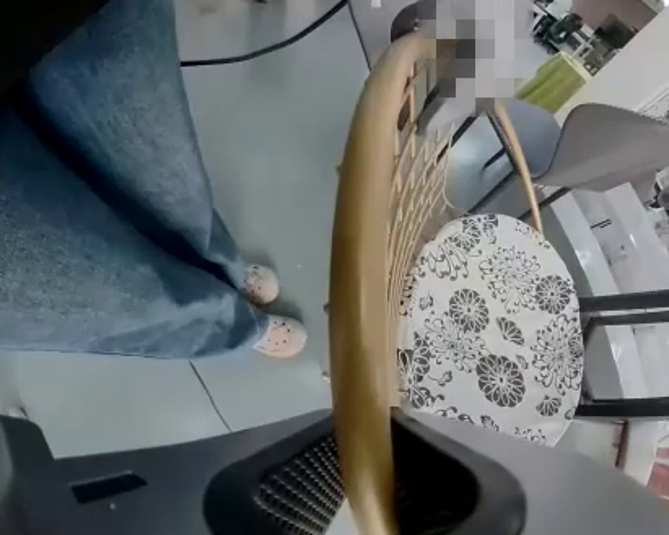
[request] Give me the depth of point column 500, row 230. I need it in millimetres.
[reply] 359 mm
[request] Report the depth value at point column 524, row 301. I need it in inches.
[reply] 14.0 in
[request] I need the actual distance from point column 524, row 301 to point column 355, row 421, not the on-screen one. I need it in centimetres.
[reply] 44.0 cm
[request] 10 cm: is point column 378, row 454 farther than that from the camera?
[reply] No
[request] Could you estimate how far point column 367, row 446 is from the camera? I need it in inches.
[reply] 2.5 in
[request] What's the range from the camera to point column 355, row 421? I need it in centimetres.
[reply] 6.5 cm
